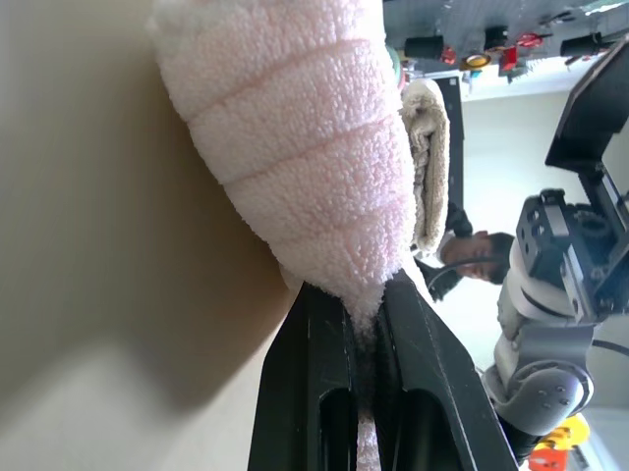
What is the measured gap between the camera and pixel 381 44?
6.3 centimetres

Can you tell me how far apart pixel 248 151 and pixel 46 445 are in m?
0.05

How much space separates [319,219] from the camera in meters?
0.06

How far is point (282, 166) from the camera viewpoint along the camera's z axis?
60 mm

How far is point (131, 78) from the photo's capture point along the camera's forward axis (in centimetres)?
6.2

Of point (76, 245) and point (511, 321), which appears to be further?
point (511, 321)

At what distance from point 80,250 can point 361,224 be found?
46 mm

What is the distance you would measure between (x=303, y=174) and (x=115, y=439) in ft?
0.19

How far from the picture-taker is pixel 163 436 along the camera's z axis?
7.6 centimetres

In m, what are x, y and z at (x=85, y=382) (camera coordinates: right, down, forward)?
(-0.038, 0.024, 0.063)

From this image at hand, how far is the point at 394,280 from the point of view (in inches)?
2.72

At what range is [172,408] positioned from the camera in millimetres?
78

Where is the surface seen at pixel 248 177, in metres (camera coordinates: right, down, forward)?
(-0.011, -0.010, 0.064)

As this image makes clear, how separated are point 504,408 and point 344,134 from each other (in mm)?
290

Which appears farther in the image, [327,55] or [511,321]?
[511,321]

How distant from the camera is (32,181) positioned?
5.6cm

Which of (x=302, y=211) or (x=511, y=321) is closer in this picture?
(x=302, y=211)

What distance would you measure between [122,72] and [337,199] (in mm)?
40

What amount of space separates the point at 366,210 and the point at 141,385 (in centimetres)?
5.3

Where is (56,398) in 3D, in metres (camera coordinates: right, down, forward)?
(-0.040, 0.025, 0.059)

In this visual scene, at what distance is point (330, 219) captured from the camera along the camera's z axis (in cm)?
6.3
